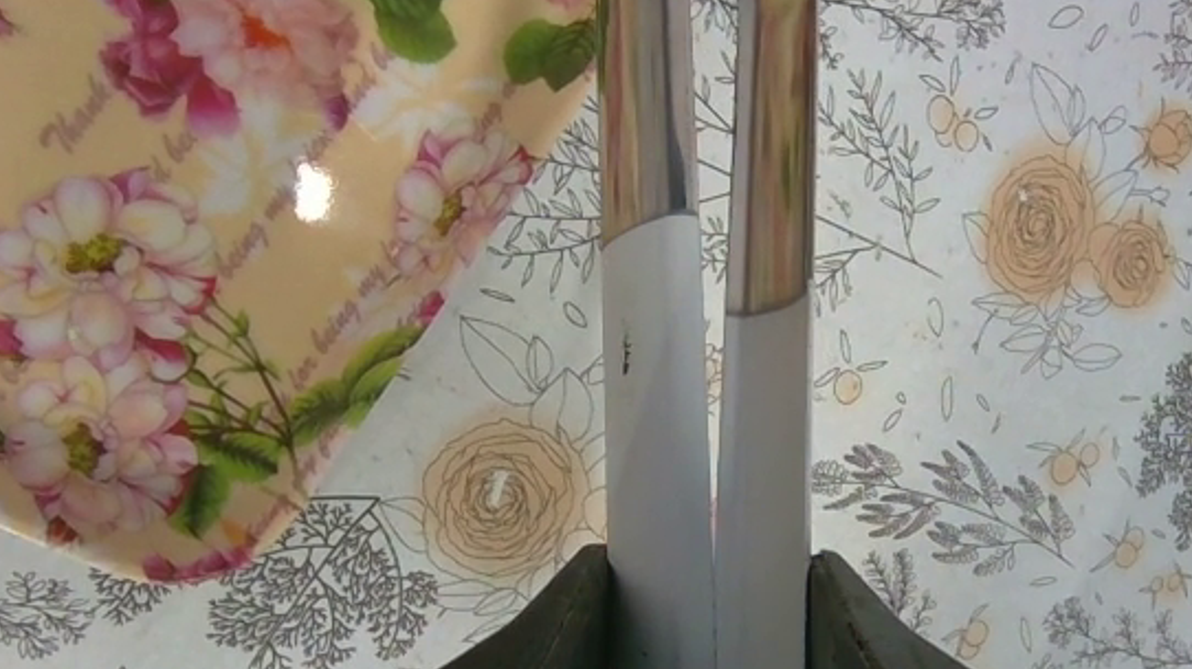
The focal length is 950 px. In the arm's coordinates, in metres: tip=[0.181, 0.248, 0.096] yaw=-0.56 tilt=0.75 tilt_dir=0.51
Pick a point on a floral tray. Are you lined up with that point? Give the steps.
Floral tray: at (161, 137)
Spot straight below the gripper: (559, 451)
Offset right in the picture ≈ -0.077 m
Offset up in the picture ≈ 0.070 m
Picture right, in the arm's axes = (cos(yaw), sin(yaw)) = (cos(-0.56), sin(-0.56)) = (0.847, -0.531)
Picture up, in the arm's axes = (-sin(yaw), cos(yaw)) = (0.531, 0.847)
Move = offset right * picture right + offset up * picture up = -0.077 * (0.847, -0.531) + 0.070 * (0.531, 0.847) = (-0.028, 0.100) m
Target = tip + move = (0.181, 0.248) + (-0.028, 0.100) = (0.153, 0.348) m
Distance to move = sqrt((-0.028)^2 + 0.100^2) = 0.104 m
Lined up (within 0.02 m)? 0.104 >= 0.02, so no
